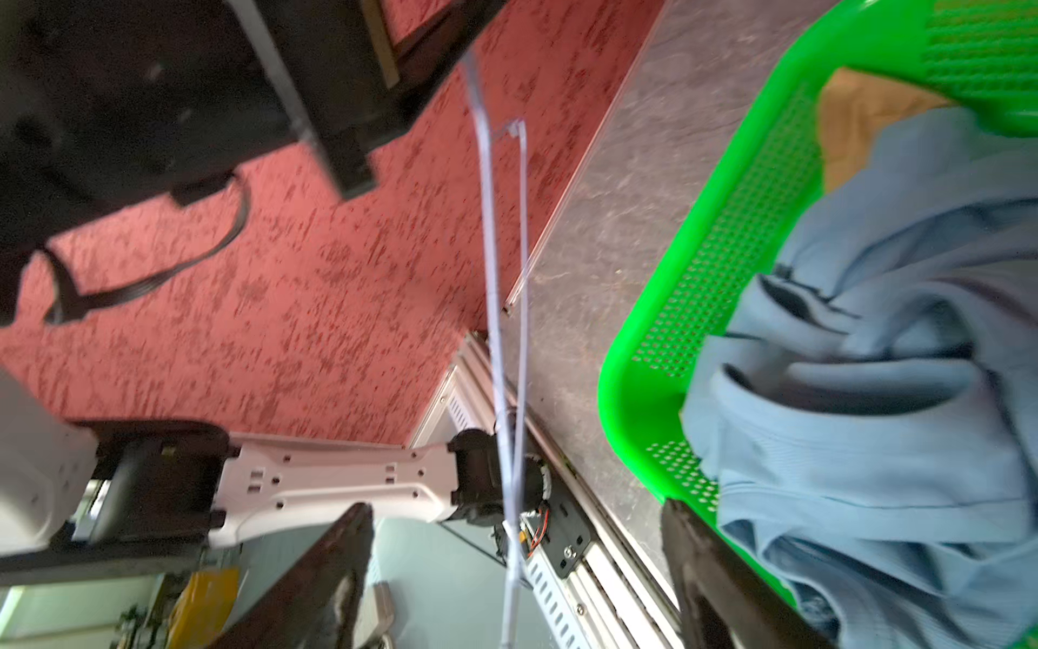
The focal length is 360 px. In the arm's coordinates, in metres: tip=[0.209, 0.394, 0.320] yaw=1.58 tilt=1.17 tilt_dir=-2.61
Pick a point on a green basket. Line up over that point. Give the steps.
Green basket: pixel (686, 307)
Where the gripper would land: (770, 519)
Offset right in the image ≈ -0.037 m
Offset up in the image ≈ 0.157 m
Image right, in the arm's axes = (cos(yaw), sin(yaw)) = (cos(1.58), sin(1.58)) = (-0.009, 1.000)
Image up, in the arm's axes = (-sin(yaw), cos(yaw)) = (-1.000, -0.009)
Move = offset right × image right + offset up × image up = -0.037 × (-0.009, 1.000) + 0.157 × (-1.000, -0.009) = (-0.157, -0.038) m
Target = tip + move = (0.209, 0.394) + (-0.157, -0.038) = (0.052, 0.356) m
Distance to move = √((-0.157)² + (-0.038)²) = 0.162 m
Lined up before moving (within 0.02 m)? 0.162 ≥ 0.02, so no
